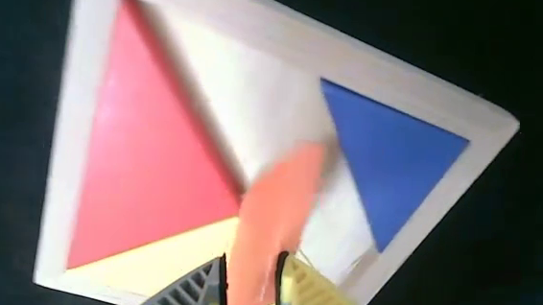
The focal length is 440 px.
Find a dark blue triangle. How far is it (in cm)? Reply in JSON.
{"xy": [398, 155], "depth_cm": 13.4}
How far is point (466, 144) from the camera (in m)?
0.132
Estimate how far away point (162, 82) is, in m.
0.123
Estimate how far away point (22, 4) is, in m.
0.113
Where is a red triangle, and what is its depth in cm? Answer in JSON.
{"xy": [157, 180], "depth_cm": 14.4}
